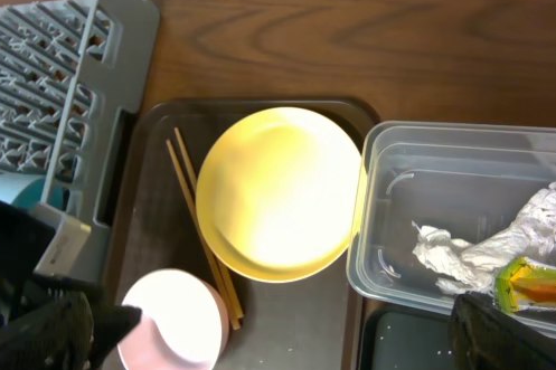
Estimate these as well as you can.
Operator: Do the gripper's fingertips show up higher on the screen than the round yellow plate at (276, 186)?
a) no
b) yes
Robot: a
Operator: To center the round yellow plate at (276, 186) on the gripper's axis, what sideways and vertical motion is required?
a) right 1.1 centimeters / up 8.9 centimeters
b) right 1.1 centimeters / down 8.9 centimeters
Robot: b
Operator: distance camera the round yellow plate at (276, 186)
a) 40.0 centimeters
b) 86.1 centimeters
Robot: a
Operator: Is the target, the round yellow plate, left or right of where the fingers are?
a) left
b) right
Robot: b
